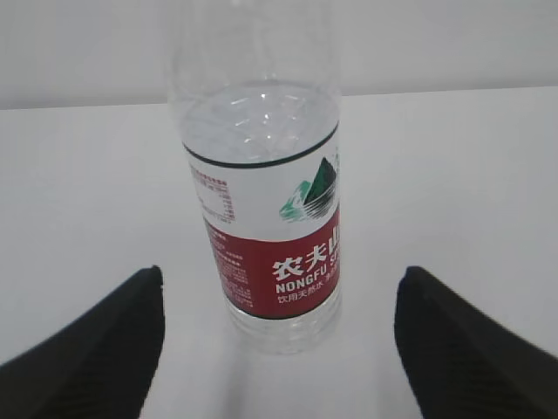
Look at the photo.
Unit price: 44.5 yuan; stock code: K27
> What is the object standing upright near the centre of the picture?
It is a clear plastic water bottle with a red and white label.
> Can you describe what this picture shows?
A clear bottle with a red and white label stands on a pale surface, with two blurry black gripper fingers in the lower corners.
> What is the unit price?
The unit price is 44.5 yuan.
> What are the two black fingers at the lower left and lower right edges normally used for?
They are normally used for gripping and holding things.
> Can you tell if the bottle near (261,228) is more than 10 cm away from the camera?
yes
